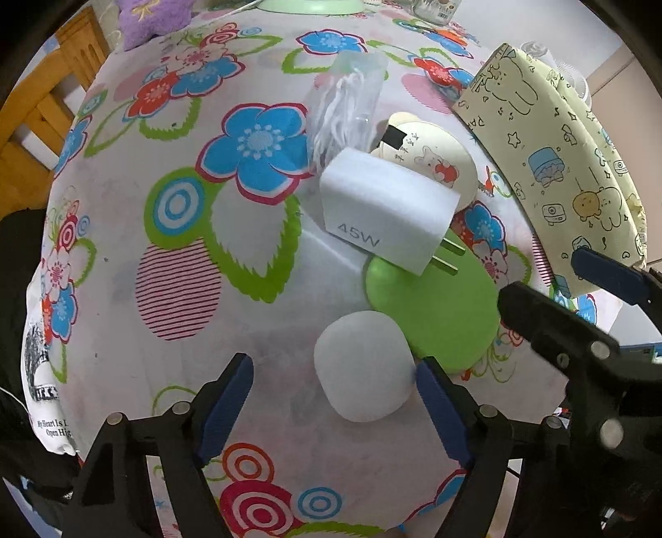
In camera coordinates, the point at (419, 373) has a depth of 10.8 centimeters.
The segment joining the point at (419, 373) and the point at (160, 332) has a length of 13.6 centimeters.
The z-distance from the camera to the point at (512, 294) is 7.8 centimeters.
The point at (432, 165) appears at a camera distance of 14.3 centimeters.
